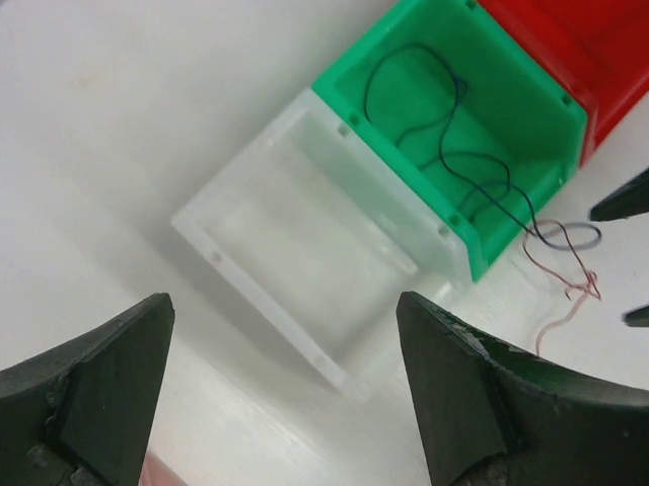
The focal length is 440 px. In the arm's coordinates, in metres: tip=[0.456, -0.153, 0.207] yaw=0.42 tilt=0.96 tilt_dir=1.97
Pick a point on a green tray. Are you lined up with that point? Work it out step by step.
Green tray: pixel (520, 122)
Going straight down, the gripper lands at: (278, 287)
Offset right in the picture ≈ 0.180 m
Offset up in the picture ≈ 0.121 m
Picture right, in the arm's axes = (cos(yaw), sin(yaw)) = (cos(0.42), sin(0.42)) = (0.913, 0.408)
Picture up, in the arm's axes = (-sin(yaw), cos(yaw)) = (-0.408, 0.913)
Move = offset right × picture right + offset up × picture up = 0.180 × (0.913, 0.408) + 0.121 × (-0.408, 0.913) = (0.115, 0.184) m
New position = tip + move = (0.456, -0.153) + (0.115, 0.184) = (0.571, 0.031) m
Length of the move = √(0.115² + 0.184²) = 0.217 m
Lined up (within 0.02 m)? 0.217 ≥ 0.02, so no
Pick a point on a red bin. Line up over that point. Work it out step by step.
Red bin: pixel (603, 43)
Going straight down, the gripper lands at: (278, 287)
Offset right in the picture ≈ 0.269 m
Offset up in the picture ≈ 0.198 m
Picture right, in the arm's axes = (cos(yaw), sin(yaw)) = (cos(0.42), sin(0.42)) = (0.913, 0.408)
Picture up, in the arm's axes = (-sin(yaw), cos(yaw)) = (-0.408, 0.913)
Move = offset right × picture right + offset up × picture up = 0.269 × (0.913, 0.408) + 0.198 × (-0.408, 0.913) = (0.165, 0.291) m
New position = tip + move = (0.456, -0.153) + (0.165, 0.291) = (0.621, 0.138) m
Length of the move = √(0.165² + 0.291²) = 0.335 m
Lined up already (within 0.02 m)? 0.335 ≥ 0.02, so no
